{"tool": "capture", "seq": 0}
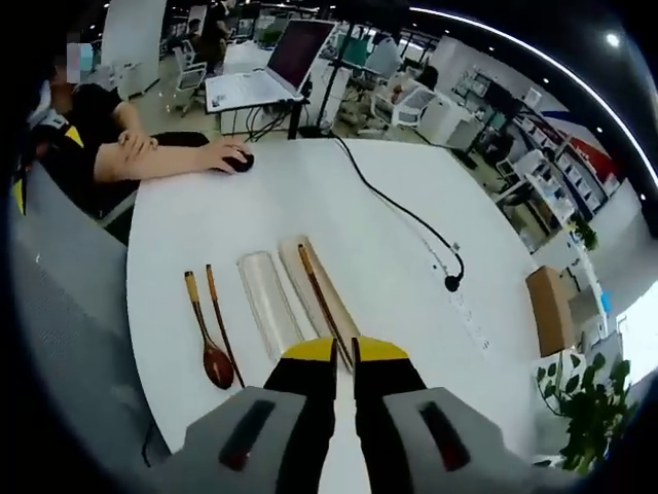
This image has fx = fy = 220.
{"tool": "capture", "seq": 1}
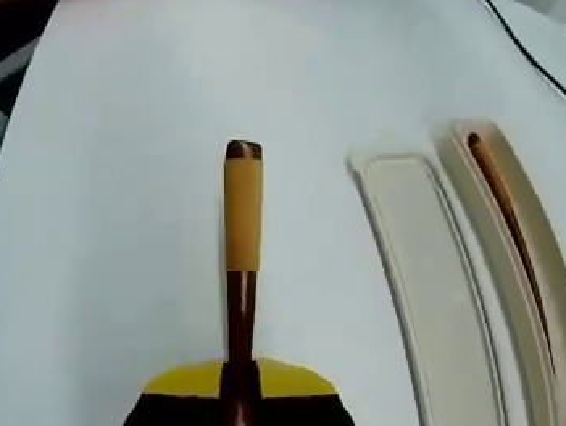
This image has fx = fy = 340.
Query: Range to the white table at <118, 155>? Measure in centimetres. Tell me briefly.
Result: About 17.7 cm.
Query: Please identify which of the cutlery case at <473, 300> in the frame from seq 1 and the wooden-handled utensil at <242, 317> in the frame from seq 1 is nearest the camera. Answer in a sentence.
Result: That's the wooden-handled utensil.
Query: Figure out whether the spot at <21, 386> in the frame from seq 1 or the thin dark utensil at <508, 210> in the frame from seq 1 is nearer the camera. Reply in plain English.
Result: Looks like the spot at <21, 386> in the frame from seq 1.
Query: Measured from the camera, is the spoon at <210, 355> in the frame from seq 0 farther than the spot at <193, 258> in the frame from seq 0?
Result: Nope
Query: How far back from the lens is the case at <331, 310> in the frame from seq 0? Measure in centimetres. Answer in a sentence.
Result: It's 31.0 cm away.
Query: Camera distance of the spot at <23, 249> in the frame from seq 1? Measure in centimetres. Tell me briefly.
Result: 14.2 cm or so.
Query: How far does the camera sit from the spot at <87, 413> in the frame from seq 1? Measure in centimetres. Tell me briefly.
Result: Maybe 11.5 cm.
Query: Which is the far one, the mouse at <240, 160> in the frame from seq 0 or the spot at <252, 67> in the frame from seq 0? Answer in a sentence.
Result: The spot at <252, 67> in the frame from seq 0 is further away.
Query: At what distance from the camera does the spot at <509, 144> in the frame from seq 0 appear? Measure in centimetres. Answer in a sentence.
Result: I'd estimate 310.5 cm.
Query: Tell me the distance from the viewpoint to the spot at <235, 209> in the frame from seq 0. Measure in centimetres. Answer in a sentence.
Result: It's roughly 38.1 cm from the lens.
